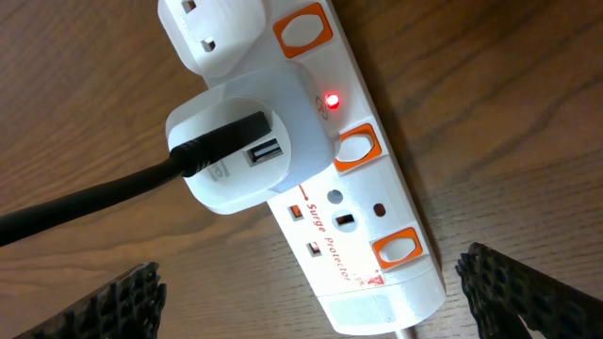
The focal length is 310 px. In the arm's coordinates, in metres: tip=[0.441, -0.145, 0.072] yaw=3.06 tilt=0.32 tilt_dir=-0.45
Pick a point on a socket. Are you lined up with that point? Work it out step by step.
Socket: at (358, 217)
Where the gripper would land: (334, 205)
Offset right in the image ~ 0.011 m
Offset up in the image ~ -0.005 m
Image right, in the arm's axes = (cos(yaw), sin(yaw)) = (cos(3.06), sin(3.06)) = (-0.997, 0.082)
Image up, in the arm's axes = (-sin(yaw), cos(yaw)) = (-0.082, -0.997)
Move = offset right * image right + offset up * image up = 0.011 * (-0.997, 0.082) + (-0.005) * (-0.082, -0.997) = (-0.011, 0.006) m
Goal = tip + move = (0.441, -0.145) + (-0.011, 0.006) = (0.430, -0.139) m
Length of the move = sqrt((-0.011)**2 + 0.006**2) = 0.013 m
Lined up (within 0.02 m)? 0.013 < 0.02, so yes
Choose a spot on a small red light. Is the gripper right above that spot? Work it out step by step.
Small red light: at (332, 98)
Where the gripper would land: (334, 205)
Offset right in the image ~ -0.003 m
Offset up in the image ~ 0.050 m
Image right, in the arm's axes = (cos(yaw), sin(yaw)) = (cos(3.06), sin(3.06)) = (-0.997, 0.082)
Image up, in the arm's axes = (-sin(yaw), cos(yaw)) = (-0.082, -0.997)
Move = offset right * image right + offset up * image up = -0.003 * (-0.997, 0.082) + 0.050 * (-0.082, -0.997) = (-0.001, -0.050) m
Goal = tip + move = (0.441, -0.145) + (-0.001, -0.050) = (0.440, -0.195) m
Length of the move = sqrt((-0.001)**2 + (-0.050)**2) = 0.050 m
Lined up (within 0.02 m)? 0.050 >= 0.02, so no
